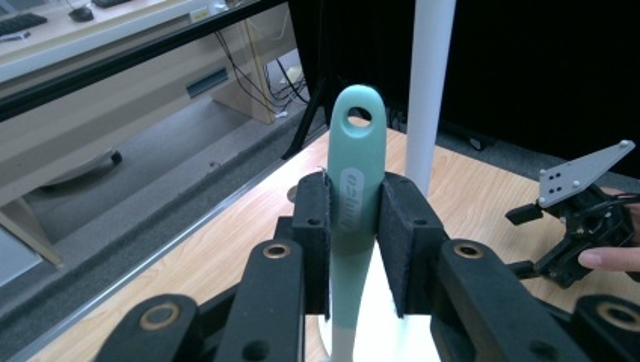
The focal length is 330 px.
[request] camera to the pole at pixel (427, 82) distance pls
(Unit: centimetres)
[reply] approximately 18.7 cm
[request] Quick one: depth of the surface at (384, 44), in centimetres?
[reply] approximately 149.7 cm
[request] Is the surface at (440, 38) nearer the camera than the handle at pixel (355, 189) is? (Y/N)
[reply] N
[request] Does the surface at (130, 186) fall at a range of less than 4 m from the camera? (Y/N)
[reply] Y
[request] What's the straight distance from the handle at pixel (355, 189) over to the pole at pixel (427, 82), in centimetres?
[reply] approximately 11.5 cm
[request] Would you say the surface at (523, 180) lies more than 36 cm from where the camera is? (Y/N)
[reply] Y
